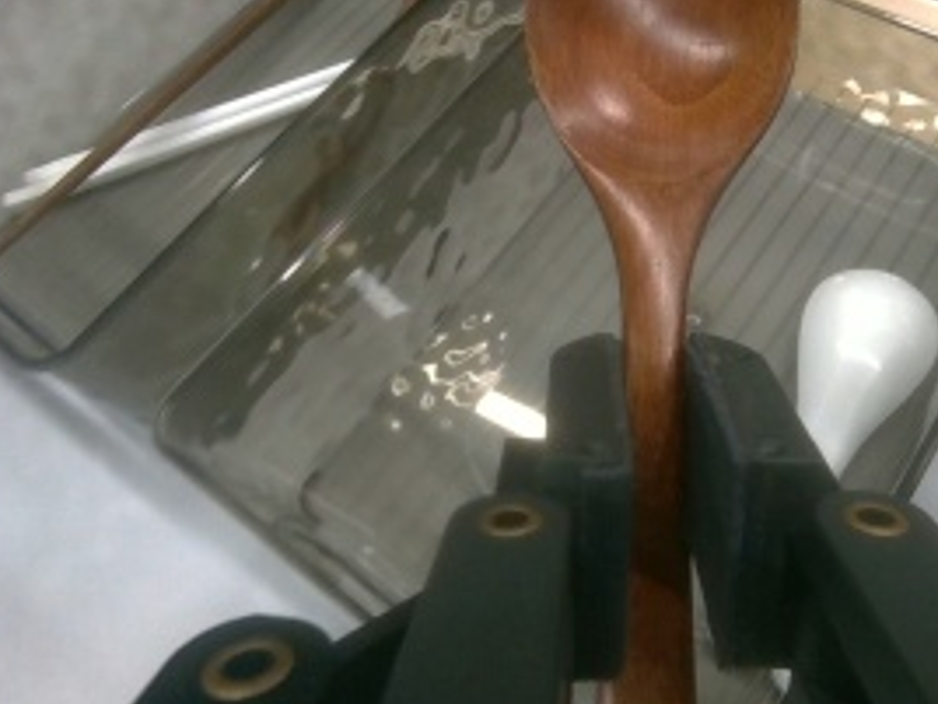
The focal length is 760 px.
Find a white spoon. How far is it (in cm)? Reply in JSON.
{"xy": [862, 348], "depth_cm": 23.2}
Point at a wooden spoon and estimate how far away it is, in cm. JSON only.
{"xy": [659, 134], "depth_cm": 8.7}
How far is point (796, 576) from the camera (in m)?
0.07
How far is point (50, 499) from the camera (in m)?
0.26
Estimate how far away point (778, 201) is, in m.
0.28
